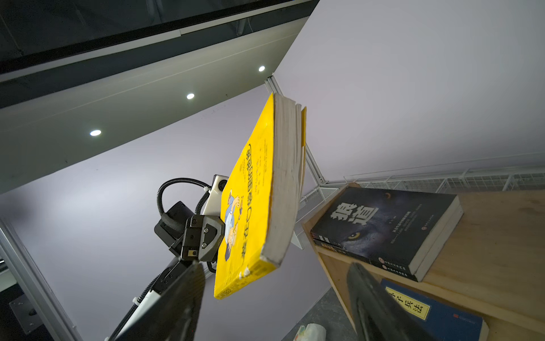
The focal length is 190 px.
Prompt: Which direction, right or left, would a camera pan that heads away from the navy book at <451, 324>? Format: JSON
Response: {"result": "left"}

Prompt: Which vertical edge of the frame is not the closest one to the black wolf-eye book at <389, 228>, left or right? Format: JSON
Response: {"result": "left"}

